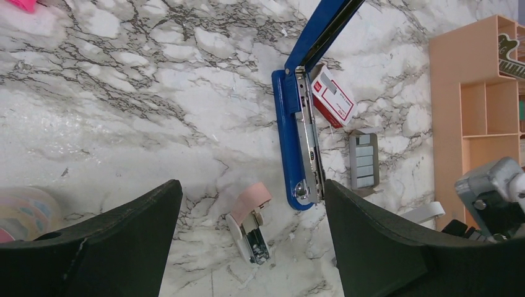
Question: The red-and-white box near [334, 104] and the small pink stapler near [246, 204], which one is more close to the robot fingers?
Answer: the small pink stapler

